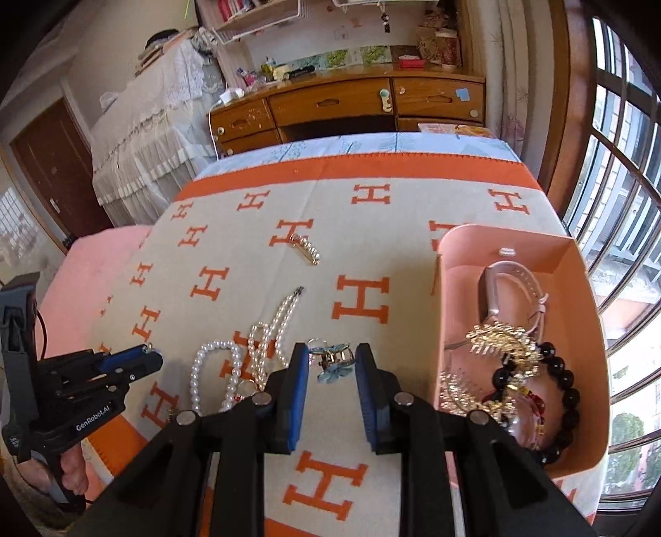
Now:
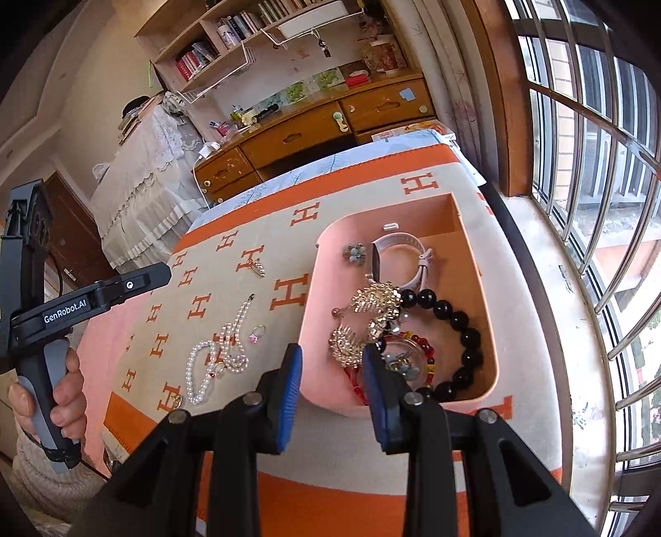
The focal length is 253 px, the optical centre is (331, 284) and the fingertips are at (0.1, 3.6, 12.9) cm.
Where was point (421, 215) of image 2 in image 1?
[535, 250]
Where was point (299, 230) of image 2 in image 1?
[365, 213]
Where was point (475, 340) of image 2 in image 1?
[575, 401]
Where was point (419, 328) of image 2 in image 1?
[531, 383]
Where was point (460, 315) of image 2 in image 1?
[568, 375]
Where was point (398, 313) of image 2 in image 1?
[536, 371]
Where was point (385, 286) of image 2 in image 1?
[518, 332]
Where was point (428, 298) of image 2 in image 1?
[550, 353]
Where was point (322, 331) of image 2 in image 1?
[439, 371]
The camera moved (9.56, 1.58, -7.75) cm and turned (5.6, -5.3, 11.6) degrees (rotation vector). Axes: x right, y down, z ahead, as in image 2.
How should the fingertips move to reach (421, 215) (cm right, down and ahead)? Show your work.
Match in image 1: (535, 250)
Lens distortion: too large to triangulate
Depth by eye: about 22.4 cm
Right of the camera: about 8.6 cm
Down from the camera: about -6.6 cm
From the fingertips = (right, down, depth) - fingertips = (8.6, -6.6, 22.4) - (0.1, 3.6, 12.9) = (8.5, -10.2, 9.5) cm
Would the fingertips close on that exact spot? no
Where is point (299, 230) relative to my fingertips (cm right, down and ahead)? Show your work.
Match in image 1: (365, 213)
Lens distortion: small
Without the rotation = (365, 213) rotated by (-5.6, 5.3, -11.6) degrees = (375, 230)
Disparity in x = 375 - 299 = 76 px
Pixels from centre = 375 - 331 = 44 px
Depth = (focal length * move right - pixels from centre * move ahead) / disparity = (253 * 9.56 - 44 * (-7.75)) / 76 = (2418.68 - (-341)) / 76 = 2759.68 / 76 = 36.3 cm
Right of the camera: about -4.7 cm
Down from the camera: about -7.9 cm
From the fingertips = (right, down, depth) - fingertips = (-4.7, -7.9, 36.3) - (0.1, 3.6, 12.9) = (-4.8, -11.5, 23.4) cm
Would the fingertips close on that exact spot? no
